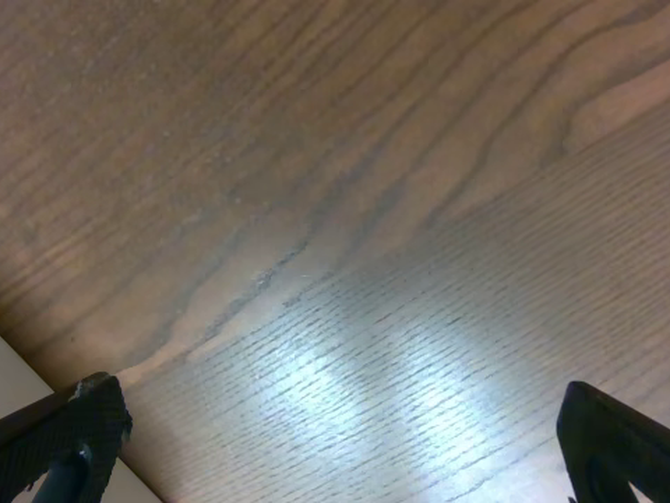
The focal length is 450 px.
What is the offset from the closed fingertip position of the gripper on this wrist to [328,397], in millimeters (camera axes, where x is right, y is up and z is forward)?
(-3, -49, 164)

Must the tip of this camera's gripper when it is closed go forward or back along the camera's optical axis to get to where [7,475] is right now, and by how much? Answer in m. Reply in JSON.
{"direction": "back", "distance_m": 0.029}

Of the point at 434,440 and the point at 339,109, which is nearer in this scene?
the point at 339,109

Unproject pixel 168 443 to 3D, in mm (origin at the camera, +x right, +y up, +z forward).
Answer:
(-100, -115, 270)

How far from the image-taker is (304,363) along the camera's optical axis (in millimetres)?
252

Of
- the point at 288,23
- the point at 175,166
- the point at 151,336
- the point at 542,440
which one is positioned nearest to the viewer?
the point at 288,23

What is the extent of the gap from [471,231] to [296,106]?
10.4 cm

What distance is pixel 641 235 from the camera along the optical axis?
0.746ft

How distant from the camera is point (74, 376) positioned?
0.254 metres

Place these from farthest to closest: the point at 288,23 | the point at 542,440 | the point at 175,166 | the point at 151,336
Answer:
the point at 542,440 > the point at 151,336 > the point at 175,166 > the point at 288,23

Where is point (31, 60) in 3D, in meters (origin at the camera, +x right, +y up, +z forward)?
(-0.136, 0.086, 0.201)

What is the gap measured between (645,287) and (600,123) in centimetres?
9.2

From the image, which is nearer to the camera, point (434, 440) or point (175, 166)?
point (175, 166)

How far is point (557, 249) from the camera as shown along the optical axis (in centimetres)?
23.0

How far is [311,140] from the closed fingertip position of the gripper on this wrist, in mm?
146

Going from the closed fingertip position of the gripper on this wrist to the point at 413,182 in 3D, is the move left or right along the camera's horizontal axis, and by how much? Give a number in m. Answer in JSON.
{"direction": "right", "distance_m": 0.038}

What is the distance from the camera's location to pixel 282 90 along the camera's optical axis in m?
0.205

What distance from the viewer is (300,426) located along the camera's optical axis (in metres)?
0.266

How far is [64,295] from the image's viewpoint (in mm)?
238

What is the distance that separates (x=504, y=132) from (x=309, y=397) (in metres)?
0.175

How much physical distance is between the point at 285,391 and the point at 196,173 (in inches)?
5.11

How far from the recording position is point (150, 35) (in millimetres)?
198

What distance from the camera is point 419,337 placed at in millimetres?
247

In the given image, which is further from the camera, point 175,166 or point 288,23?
point 175,166

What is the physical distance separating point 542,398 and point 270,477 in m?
0.169

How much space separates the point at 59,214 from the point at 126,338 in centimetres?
7.4

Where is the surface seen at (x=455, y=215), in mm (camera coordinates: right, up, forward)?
(60, 18, 224)
